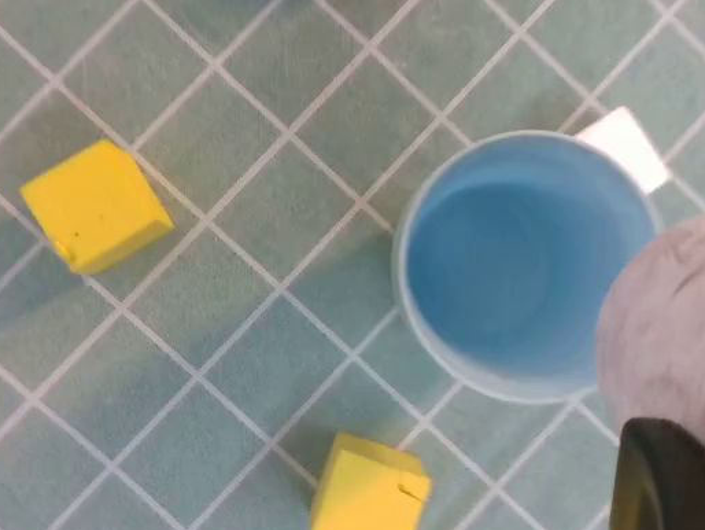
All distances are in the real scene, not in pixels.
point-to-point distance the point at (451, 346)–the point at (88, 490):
152 mm
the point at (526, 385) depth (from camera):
257 mm
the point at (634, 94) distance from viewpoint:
344 mm
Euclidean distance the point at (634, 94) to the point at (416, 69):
91 mm
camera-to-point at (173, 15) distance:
337 mm
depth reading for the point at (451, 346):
298 mm
